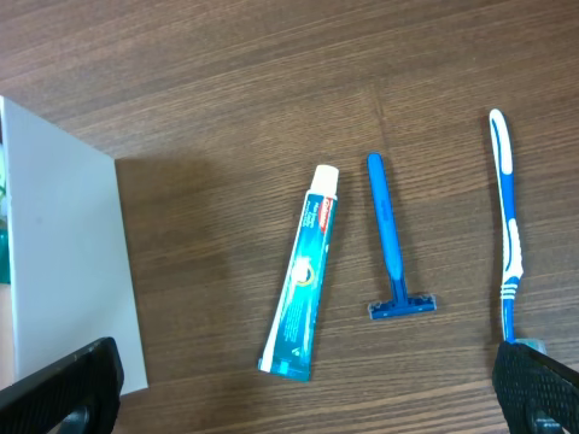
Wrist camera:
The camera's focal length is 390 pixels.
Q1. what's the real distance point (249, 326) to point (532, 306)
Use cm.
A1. Around 18.7 centimeters

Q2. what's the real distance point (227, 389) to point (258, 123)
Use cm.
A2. Around 19.8 centimeters

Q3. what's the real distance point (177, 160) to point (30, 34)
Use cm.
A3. Around 22.5 centimeters

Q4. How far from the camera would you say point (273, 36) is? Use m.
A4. Around 0.331 meters

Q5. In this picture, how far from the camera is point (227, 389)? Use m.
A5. Around 0.270 meters

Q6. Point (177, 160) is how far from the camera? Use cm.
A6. Around 32.3 centimeters

